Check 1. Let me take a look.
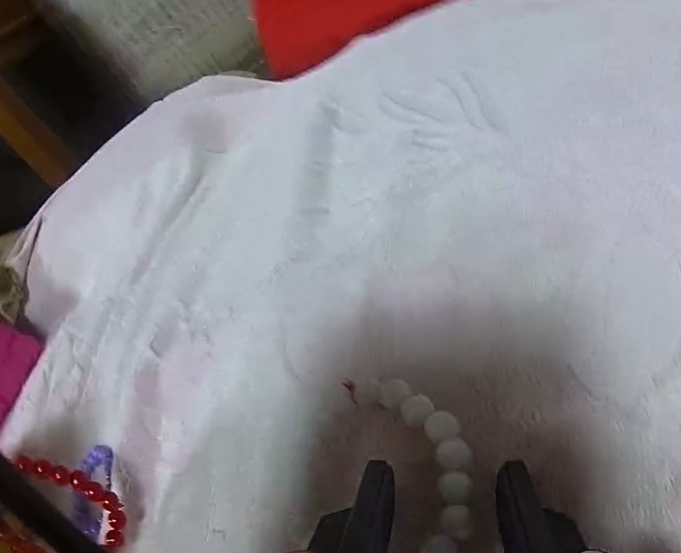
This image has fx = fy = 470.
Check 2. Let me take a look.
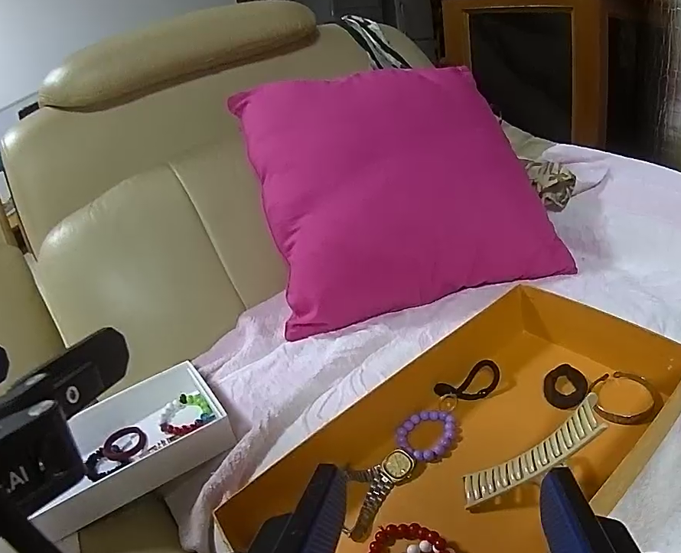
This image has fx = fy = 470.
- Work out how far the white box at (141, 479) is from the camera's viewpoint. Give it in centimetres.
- 39.4 cm
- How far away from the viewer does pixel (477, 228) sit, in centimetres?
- 56.0 cm
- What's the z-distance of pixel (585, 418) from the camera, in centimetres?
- 25.8 cm
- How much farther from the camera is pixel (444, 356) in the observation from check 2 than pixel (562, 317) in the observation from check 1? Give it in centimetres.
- 27.6 cm
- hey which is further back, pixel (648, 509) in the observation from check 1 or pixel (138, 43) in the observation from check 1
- pixel (138, 43) in the observation from check 1
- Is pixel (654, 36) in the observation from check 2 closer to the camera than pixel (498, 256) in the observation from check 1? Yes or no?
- no
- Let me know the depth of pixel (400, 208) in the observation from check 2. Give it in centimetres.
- 54.3 cm
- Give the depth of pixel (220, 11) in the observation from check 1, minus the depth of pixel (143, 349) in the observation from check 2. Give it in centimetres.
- 24.9 cm
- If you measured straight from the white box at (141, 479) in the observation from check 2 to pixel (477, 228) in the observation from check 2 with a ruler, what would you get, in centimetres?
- 47.1 cm
